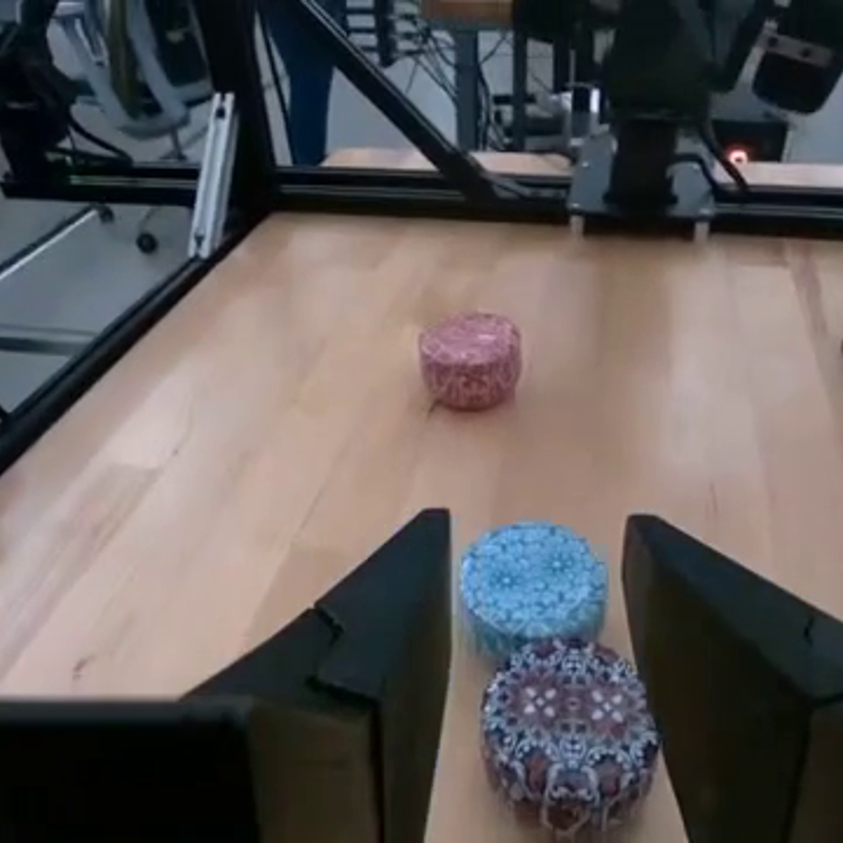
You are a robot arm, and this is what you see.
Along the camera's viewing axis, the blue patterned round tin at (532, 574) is 12.3 in out.
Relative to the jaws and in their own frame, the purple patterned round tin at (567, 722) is 0.7 in right, 5.1 in down and 4.3 in forward.
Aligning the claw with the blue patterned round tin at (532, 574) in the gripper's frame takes 0.4 in right and 4.4 in down.
